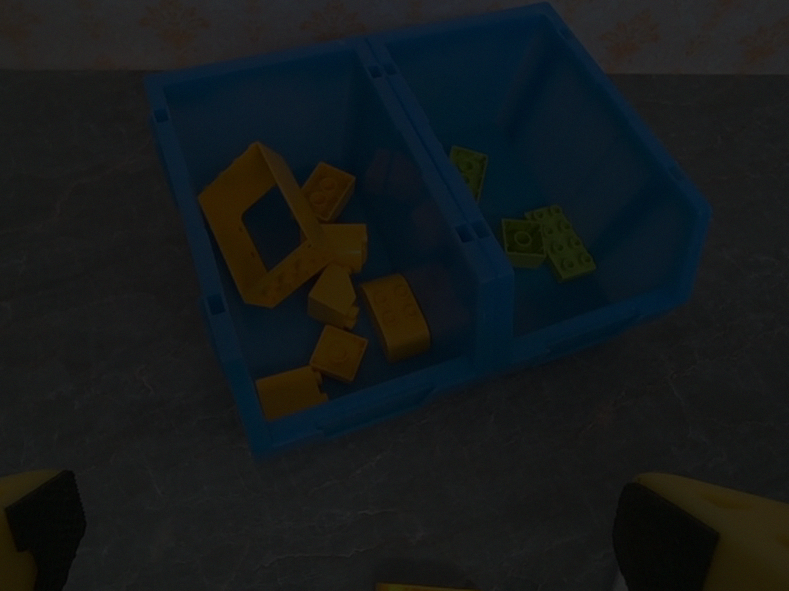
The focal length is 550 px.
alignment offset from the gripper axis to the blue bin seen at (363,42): Right: 0.8 centimetres, then up: 6.3 centimetres.
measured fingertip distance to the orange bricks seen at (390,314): 29.4 centimetres.
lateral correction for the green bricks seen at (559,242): Right.
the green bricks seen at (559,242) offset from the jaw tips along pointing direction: 34.0 centimetres.
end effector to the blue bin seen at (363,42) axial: 34.6 centimetres.
